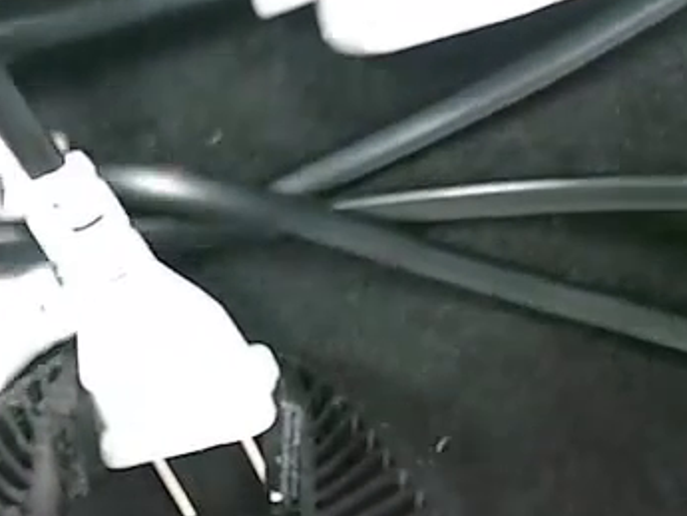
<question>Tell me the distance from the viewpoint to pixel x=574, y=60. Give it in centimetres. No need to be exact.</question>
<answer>About 12 cm</answer>
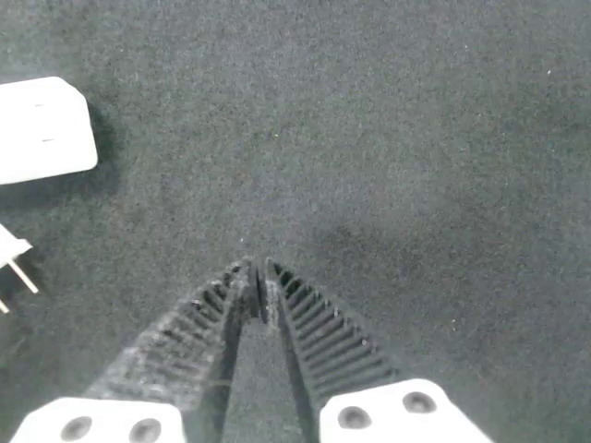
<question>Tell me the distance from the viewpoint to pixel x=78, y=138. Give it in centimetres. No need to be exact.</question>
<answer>About 14 cm</answer>
